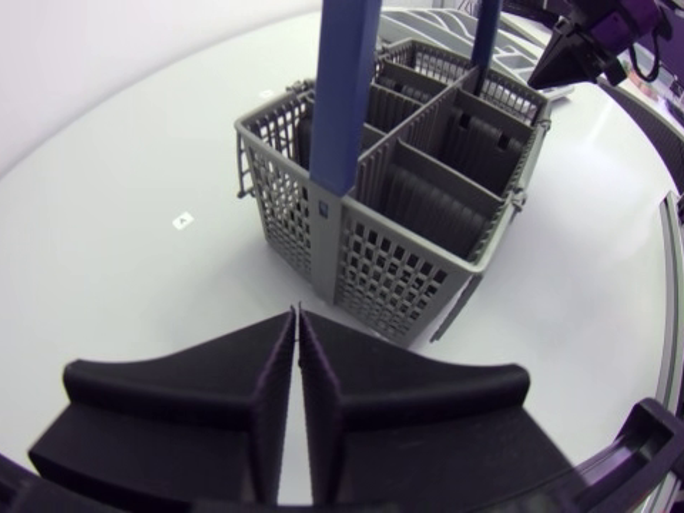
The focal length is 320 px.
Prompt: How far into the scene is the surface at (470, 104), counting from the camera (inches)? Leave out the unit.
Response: 8.7

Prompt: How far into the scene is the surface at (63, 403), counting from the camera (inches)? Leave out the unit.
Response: 6.5

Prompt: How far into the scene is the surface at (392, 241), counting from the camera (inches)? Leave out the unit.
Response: 5.6

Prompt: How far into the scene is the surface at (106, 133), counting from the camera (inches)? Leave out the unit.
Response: 13.7

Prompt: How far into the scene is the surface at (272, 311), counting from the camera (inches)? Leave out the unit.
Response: 9.2

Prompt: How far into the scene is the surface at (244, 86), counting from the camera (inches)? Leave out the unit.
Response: 16.2

